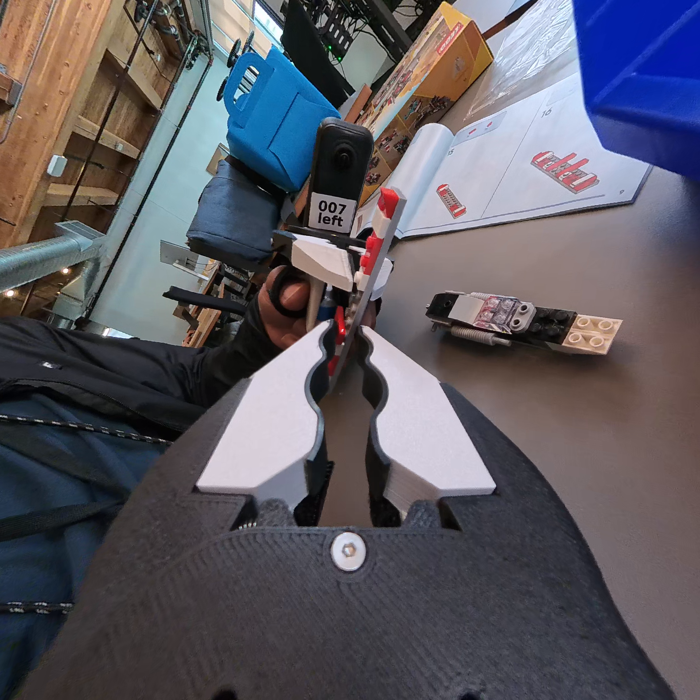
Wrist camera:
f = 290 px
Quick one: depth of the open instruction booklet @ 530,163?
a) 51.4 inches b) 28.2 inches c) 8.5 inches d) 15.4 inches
c
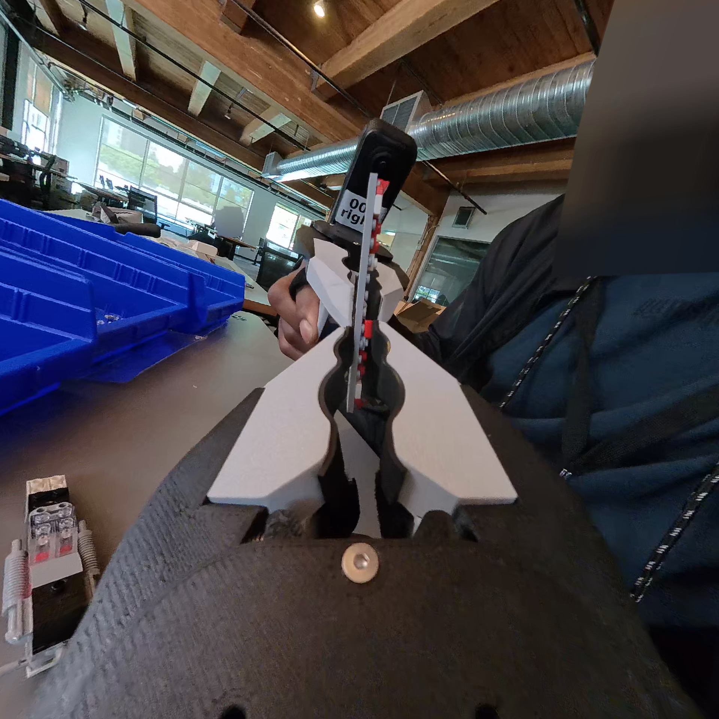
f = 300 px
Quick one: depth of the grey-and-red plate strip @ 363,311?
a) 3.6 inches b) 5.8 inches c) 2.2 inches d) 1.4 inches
b
